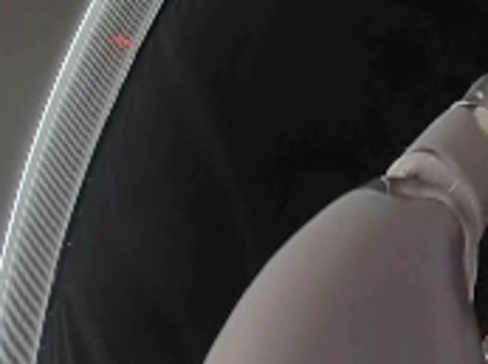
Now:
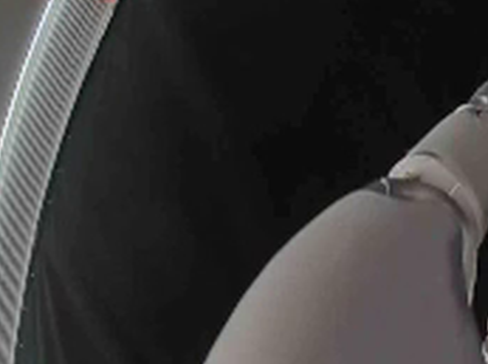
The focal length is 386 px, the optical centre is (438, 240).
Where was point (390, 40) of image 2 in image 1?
[409, 102]
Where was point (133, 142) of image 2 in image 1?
[152, 191]
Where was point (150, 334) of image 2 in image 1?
out of view
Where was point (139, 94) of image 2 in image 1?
[157, 143]
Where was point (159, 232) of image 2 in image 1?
[177, 284]
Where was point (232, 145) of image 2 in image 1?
[251, 202]
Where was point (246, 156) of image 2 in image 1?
[266, 214]
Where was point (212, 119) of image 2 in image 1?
[231, 174]
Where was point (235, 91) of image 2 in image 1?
[254, 147]
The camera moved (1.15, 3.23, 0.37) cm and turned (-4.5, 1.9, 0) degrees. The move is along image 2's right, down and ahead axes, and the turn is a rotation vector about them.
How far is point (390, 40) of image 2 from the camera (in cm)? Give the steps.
Same point in image 1: (409, 102)
Lens distortion: too large to triangulate
Depth: about 62.2 cm
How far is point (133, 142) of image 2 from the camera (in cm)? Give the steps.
Same point in image 1: (152, 191)
Lens distortion: too large to triangulate
Depth: about 72.9 cm
